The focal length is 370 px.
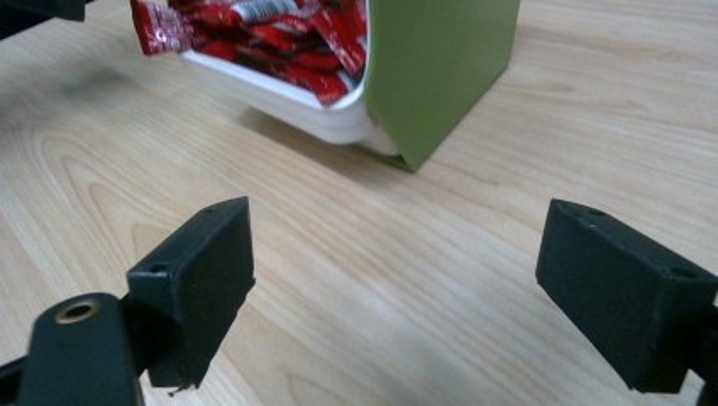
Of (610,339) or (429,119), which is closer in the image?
(610,339)

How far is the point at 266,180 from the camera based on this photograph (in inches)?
8.31

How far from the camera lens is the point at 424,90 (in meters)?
0.165

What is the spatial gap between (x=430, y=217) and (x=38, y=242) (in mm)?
217

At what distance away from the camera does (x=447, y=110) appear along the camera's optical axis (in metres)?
0.195

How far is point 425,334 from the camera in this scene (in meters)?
0.142

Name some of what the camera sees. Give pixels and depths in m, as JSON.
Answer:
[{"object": "green wall", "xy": [436, 63], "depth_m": 0.164}]

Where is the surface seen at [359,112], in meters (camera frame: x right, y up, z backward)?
(0.001, 0.034, -0.141)

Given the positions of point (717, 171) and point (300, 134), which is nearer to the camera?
point (717, 171)

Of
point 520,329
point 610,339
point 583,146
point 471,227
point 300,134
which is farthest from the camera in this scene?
point 300,134

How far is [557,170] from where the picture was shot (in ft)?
0.606

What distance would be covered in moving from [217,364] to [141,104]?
23.5 centimetres

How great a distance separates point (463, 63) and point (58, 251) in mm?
237

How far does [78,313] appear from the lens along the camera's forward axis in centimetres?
6.0

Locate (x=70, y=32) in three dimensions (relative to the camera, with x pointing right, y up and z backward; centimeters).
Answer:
(-33.2, 19.6, -42.2)

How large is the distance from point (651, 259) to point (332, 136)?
112mm

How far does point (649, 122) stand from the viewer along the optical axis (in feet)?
0.646

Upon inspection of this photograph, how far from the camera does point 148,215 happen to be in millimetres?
206
